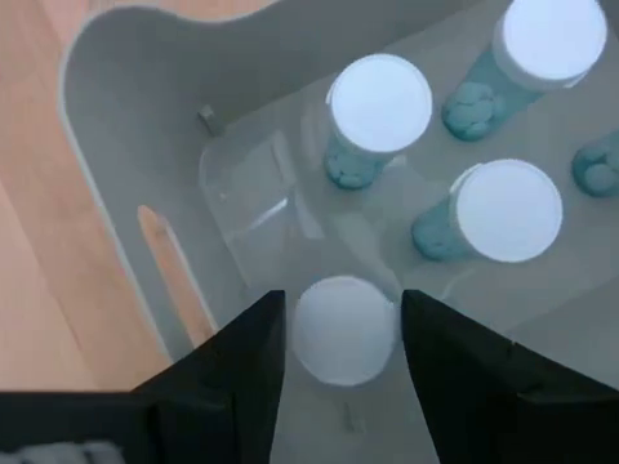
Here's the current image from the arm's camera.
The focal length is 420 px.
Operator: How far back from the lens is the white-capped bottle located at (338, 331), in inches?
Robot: Maybe 3.8 inches.
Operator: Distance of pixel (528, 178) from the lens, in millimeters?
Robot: It's about 105 millimeters away.
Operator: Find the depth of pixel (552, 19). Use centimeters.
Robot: It's about 11.0 centimeters away.
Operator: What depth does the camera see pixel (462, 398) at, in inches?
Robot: Around 2.9 inches.
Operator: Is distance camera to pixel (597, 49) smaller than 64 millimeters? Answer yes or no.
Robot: no
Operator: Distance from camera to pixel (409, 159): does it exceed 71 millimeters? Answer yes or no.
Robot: yes
